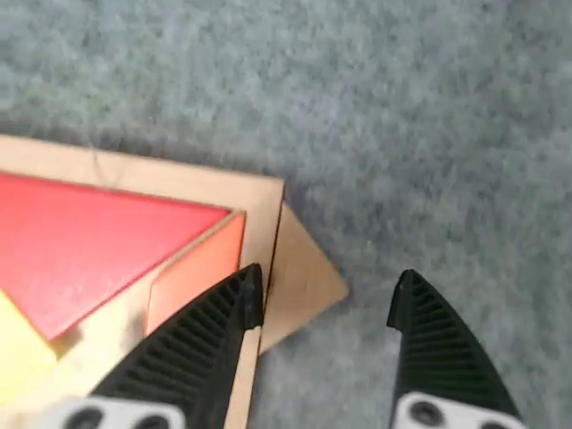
Depth reading at the spot at <107, 182>? In millimeters, please. Roughly is fine. Answer in a sentence.
Seen from the camera, the spot at <107, 182> lies at a depth of 118 millimeters.
What is the distance between the camera and the spot at <79, 267>? In millimeters, please. Roughly is fine. Answer in a sentence.
From the look of it, the spot at <79, 267> is 120 millimeters from the camera.
how far is the spot at <113, 65> from the spot at <167, 63> in real life
In millimeters, please. Roughly is fine. Answer in a sentence.
The straight-line distance between the spot at <167, 63> and the spot at <113, 65> is 16 millimeters.
What depth would a depth sensor at the camera report for the spot at <268, 332>? In millimeters, please. Roughly is fine. Answer in a sentence.
The camera sees the spot at <268, 332> at a depth of 128 millimeters.
Does the spot at <397, 275> fall at a range of less than 60 millimeters from the camera? (yes/no)
No.
Distance of the spot at <268, 332> relative to the spot at <334, 169>? In millimeters, please. Roughly is fine. Answer in a sentence.
The actual distance between the spot at <334, 169> and the spot at <268, 332> is close to 56 millimeters.
Checking: how far is the spot at <113, 65> from my camera right now? In millimeters, please. Roughly is fine. Answer in a sentence.
The spot at <113, 65> appears at a camera distance of 124 millimeters.
How far back from the lens is the spot at <167, 63>? In millimeters, please. Roughly is fine. Answer in a sentence.
The photo places the spot at <167, 63> at a depth of 124 millimeters.
